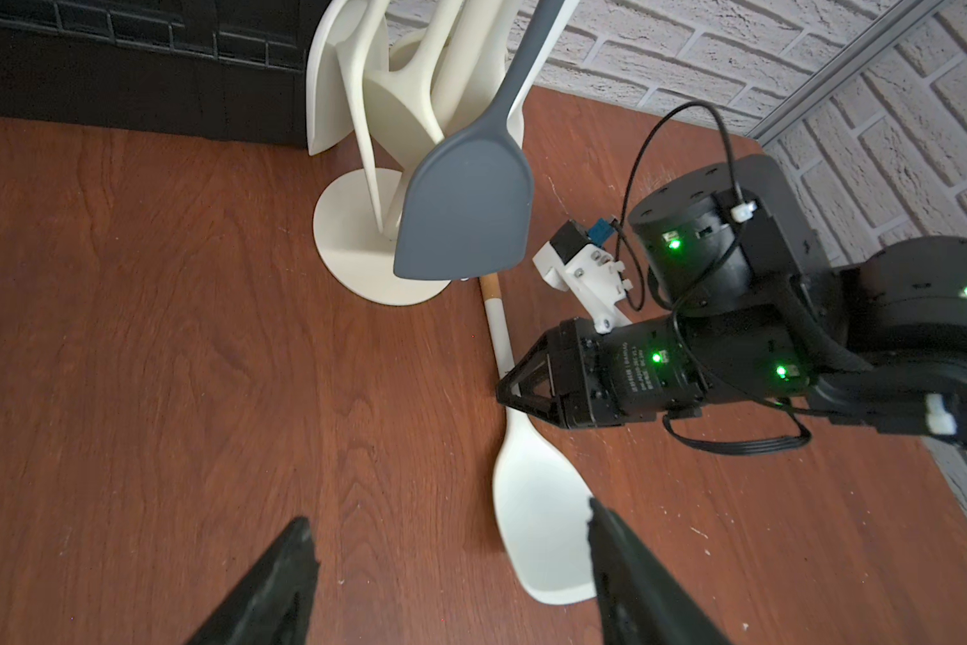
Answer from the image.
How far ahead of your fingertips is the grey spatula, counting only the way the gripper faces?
~18.9 centimetres
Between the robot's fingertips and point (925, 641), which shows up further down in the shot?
point (925, 641)
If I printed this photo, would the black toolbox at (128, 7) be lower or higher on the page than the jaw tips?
higher
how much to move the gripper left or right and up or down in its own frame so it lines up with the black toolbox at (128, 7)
left by 20.6 centimetres and up by 11.1 centimetres
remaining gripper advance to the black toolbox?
~25.2 centimetres
